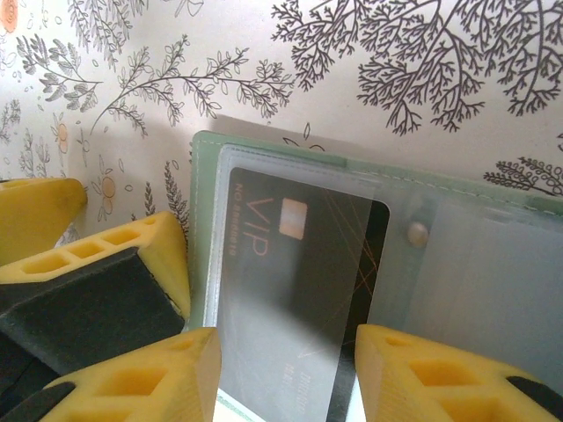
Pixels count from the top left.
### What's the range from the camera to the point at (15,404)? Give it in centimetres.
About 8.9 centimetres.

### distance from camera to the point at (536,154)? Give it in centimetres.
It's 7.4 centimetres away.

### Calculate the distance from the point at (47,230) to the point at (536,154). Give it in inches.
Somewhere around 8.5 inches.

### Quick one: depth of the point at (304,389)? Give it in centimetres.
Approximately 11.0 centimetres.

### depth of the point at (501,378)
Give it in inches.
That's 2.5 inches.

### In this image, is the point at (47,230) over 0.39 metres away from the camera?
No

